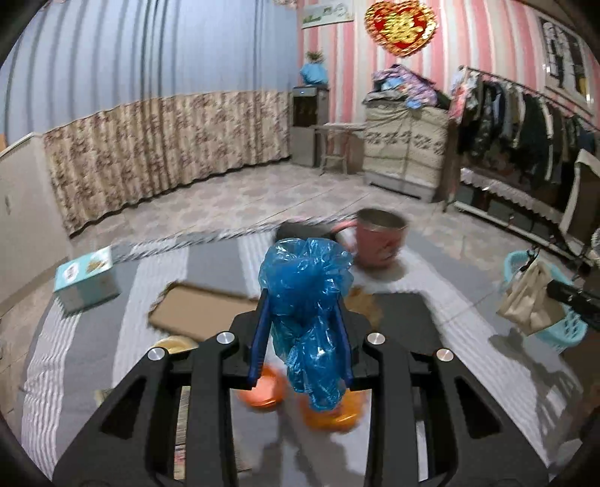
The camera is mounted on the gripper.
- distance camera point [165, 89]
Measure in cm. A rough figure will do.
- I'd estimate 153cm.
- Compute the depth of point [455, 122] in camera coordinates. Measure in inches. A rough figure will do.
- The camera is 55in from point [455, 122].
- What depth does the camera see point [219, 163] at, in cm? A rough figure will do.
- Close to 238cm.
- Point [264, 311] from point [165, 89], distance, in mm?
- My estimate is 2345mm.
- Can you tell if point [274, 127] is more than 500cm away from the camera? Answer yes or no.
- No
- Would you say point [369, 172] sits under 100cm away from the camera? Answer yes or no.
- No
